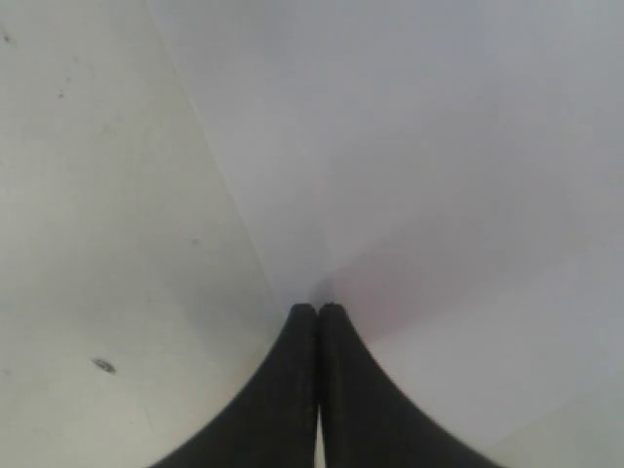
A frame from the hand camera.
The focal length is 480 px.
Query: What's the z-distance of the spot at <499, 70> from the camera?
Result: approx. 0.126 m
Query: Please tell me the depth of the paper at <439, 146> as seen from the camera.
Result: approx. 0.126 m
Query: The spot at <382, 331> to the paper at <439, 146>, how far?
Result: approx. 0.052 m
Query: how far is the spot at <499, 70> from the spot at <456, 179> in real life
Result: approx. 0.030 m
